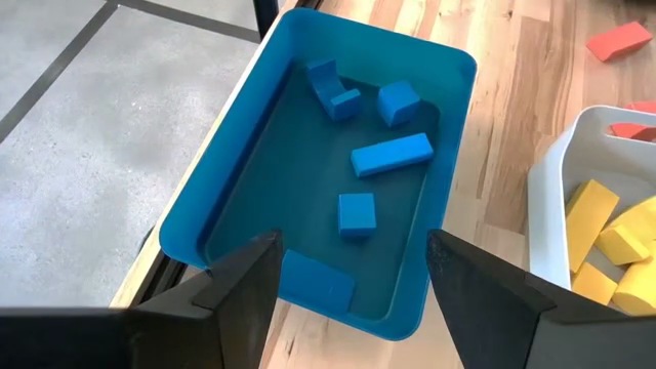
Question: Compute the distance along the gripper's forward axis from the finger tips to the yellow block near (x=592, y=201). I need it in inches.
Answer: 6.9 in.

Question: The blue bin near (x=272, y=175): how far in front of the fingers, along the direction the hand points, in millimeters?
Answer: 206 mm.

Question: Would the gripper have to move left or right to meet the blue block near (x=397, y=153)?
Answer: Right.

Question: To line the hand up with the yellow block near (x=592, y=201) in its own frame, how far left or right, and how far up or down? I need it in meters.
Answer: 0.224 m right, 0.057 m down.

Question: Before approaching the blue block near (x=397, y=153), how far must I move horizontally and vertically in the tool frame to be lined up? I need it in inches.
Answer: 2.0 in right, 0.8 in down.

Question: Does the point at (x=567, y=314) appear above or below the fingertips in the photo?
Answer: Below.

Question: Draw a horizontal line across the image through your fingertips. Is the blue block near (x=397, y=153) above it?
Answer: Yes.

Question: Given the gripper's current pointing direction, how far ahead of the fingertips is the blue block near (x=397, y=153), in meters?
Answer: 0.208 m.

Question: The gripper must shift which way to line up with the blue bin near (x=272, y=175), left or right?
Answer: Left.

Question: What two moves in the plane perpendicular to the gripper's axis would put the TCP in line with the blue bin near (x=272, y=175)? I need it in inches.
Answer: 2.6 in left, 1.7 in down.

